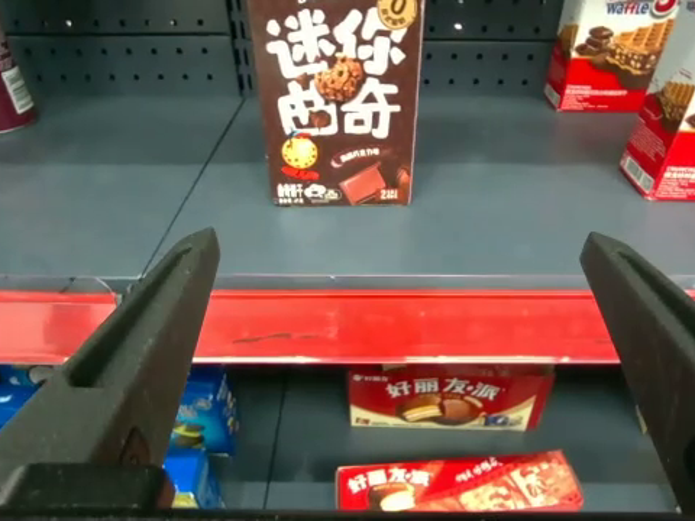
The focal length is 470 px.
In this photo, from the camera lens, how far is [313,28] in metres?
0.250

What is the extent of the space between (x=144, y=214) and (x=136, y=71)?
0.271 metres

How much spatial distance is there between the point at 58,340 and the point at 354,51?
224mm

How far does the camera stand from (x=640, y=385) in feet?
0.310

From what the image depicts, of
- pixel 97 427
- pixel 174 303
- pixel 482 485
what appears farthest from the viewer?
pixel 482 485

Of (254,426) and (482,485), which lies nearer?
(482,485)

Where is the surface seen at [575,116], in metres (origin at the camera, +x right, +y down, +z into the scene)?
(0.213, -0.135, 0.432)

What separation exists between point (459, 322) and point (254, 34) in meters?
0.189

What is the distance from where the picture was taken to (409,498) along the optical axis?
47.3cm

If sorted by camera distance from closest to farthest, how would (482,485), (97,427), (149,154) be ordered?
(97,427) < (149,154) < (482,485)

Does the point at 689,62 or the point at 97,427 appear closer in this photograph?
the point at 97,427

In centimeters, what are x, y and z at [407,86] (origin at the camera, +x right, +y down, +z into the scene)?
(3.4, -9.8, 26.5)

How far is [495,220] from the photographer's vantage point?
0.966ft

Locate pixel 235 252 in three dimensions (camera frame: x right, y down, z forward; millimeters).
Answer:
(-64, -5, 275)

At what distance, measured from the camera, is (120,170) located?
36.3 centimetres

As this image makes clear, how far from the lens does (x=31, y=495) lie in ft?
0.192

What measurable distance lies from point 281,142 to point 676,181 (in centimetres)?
25.6

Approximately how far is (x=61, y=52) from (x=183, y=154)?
23.1cm

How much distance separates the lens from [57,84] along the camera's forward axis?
1.668ft

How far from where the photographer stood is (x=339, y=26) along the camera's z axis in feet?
0.817

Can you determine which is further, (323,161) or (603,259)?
(323,161)

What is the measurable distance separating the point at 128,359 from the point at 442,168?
304 mm

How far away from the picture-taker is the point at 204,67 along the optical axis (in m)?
0.499
